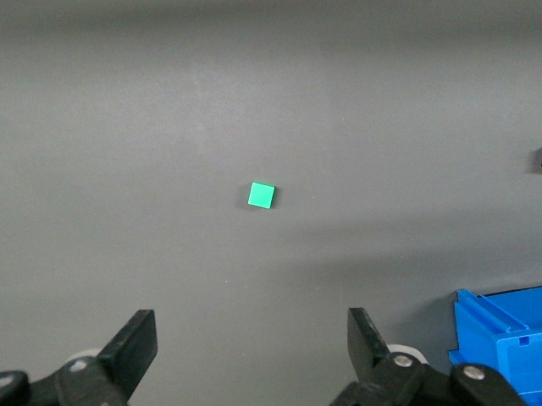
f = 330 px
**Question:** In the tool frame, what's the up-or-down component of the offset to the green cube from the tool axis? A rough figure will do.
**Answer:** Nudge it 2 inches up.

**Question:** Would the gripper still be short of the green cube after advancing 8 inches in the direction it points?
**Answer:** Yes.

